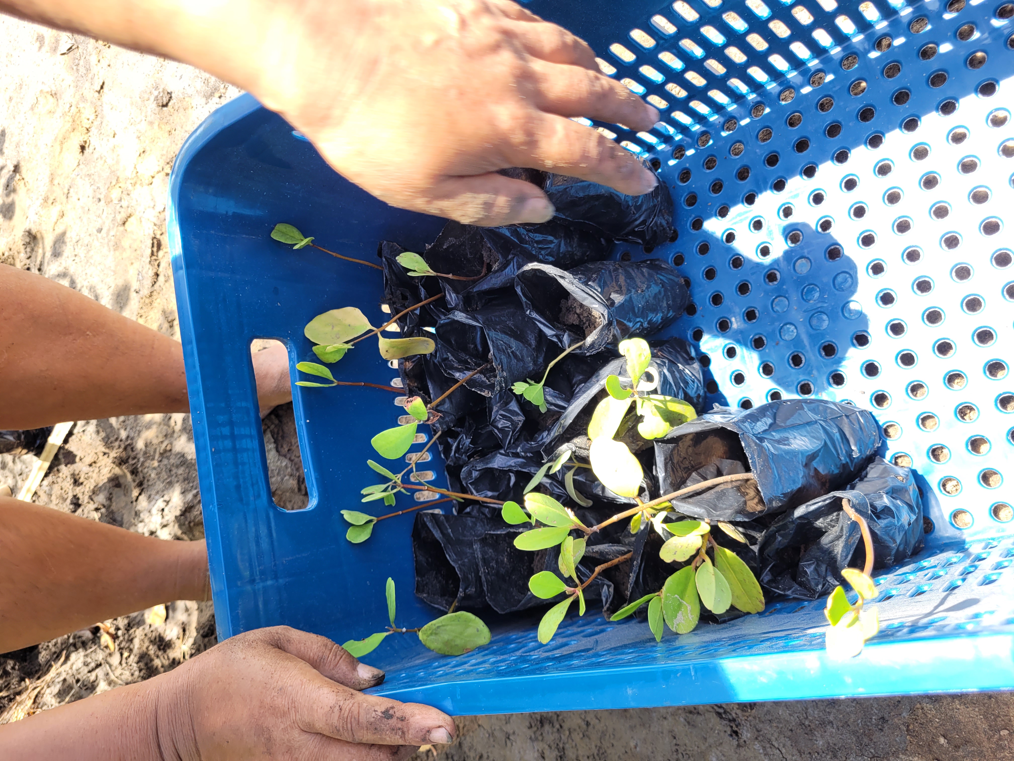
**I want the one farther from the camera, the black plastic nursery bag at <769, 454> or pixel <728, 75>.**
pixel <728, 75>

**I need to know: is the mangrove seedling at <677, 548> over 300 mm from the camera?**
Yes.

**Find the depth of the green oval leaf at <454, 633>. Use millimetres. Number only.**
479

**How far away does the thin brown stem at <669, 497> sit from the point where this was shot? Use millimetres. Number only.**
429

